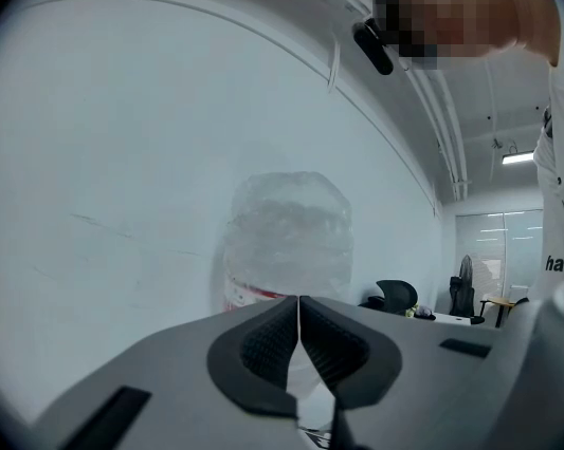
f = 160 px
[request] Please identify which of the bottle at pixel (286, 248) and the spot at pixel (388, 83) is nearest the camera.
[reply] The bottle at pixel (286, 248), I think.
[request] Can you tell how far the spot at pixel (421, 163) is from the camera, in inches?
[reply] Maybe 64 inches.
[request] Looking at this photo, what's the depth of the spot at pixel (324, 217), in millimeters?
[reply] It's about 231 millimeters away.
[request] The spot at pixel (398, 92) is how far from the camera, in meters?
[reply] The spot at pixel (398, 92) sits about 1.20 meters away.
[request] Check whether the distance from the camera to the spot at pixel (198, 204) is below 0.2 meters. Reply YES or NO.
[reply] NO.
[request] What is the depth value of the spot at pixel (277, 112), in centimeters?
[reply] It's 50 centimeters away.
